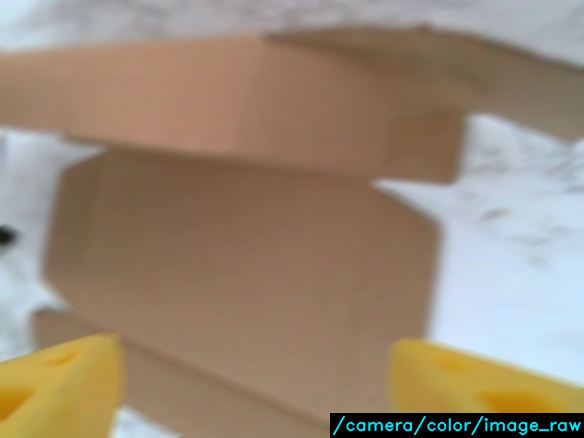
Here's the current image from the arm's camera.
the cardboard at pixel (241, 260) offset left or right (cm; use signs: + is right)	-1.1
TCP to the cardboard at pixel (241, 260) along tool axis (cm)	22.3
